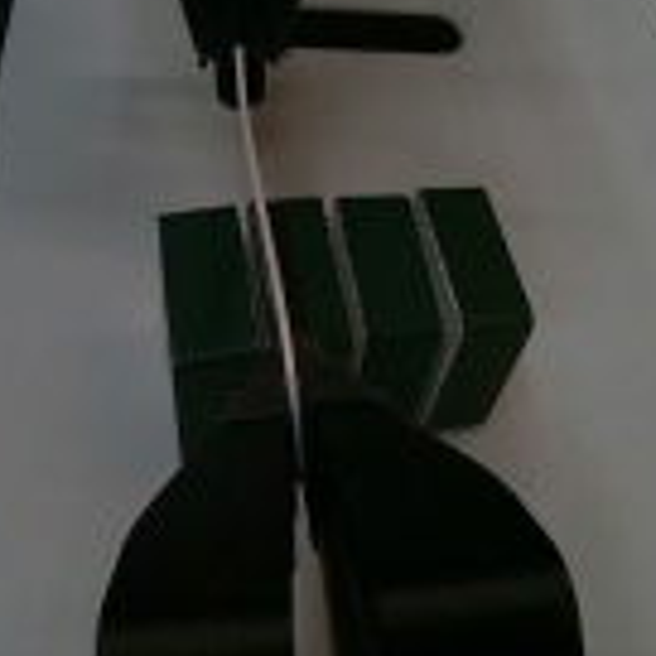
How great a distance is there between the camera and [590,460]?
0.233 metres

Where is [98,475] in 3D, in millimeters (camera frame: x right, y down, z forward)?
(-63, 30, 206)

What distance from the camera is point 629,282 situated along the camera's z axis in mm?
269

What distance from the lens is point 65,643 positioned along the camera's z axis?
18.4cm

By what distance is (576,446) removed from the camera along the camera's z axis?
0.769 ft

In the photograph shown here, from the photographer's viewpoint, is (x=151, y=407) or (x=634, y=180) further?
(x=634, y=180)

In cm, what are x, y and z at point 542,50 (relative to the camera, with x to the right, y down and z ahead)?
(9.2, -9.0, 32.5)

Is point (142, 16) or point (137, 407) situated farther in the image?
point (142, 16)

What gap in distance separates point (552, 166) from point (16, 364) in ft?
0.654

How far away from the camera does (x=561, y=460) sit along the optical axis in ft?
0.758

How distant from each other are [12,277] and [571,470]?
17.7cm

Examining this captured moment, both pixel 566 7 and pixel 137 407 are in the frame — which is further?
pixel 566 7

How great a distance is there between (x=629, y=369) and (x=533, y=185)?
2.54 inches

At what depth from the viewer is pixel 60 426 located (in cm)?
21.1

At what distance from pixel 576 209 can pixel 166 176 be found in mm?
150

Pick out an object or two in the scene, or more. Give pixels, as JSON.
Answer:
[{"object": "sushi roll", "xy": [393, 306]}]

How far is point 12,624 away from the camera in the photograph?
0.605ft

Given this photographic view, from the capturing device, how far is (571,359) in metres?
0.250
